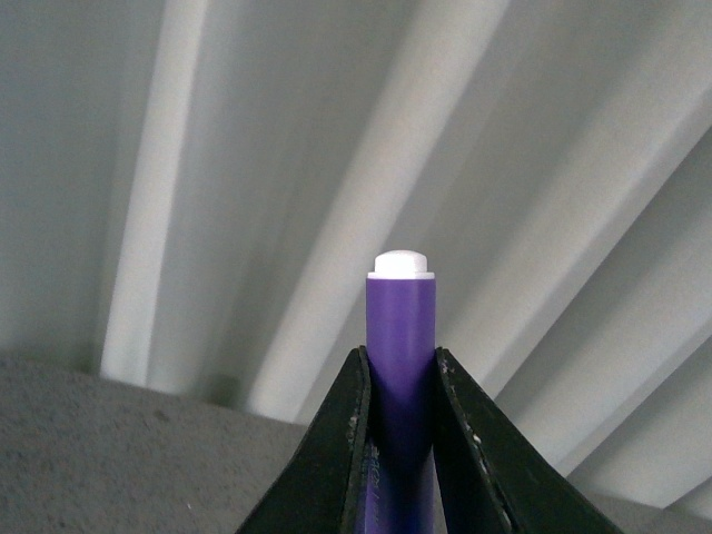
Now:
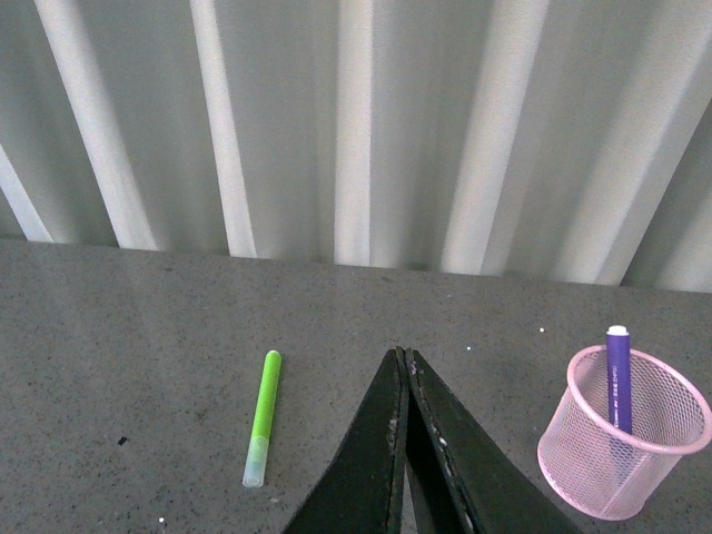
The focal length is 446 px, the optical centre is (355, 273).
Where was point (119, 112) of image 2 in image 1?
out of view
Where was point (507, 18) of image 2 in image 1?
[390, 133]
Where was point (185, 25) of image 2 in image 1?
out of view
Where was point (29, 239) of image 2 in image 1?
out of view
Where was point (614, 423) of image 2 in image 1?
out of view
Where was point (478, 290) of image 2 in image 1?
[284, 452]
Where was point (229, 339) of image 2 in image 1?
out of view
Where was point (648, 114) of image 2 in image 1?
[521, 292]
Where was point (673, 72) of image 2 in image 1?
[555, 258]
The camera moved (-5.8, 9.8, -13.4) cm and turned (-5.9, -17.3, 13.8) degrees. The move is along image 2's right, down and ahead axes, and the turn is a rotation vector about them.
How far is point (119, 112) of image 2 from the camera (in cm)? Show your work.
Same point in image 1: out of view, so can't triangulate
Depth ≈ 49.8 cm
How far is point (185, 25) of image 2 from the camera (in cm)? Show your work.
Same point in image 1: out of view, so can't triangulate
Depth ≈ 46.9 cm
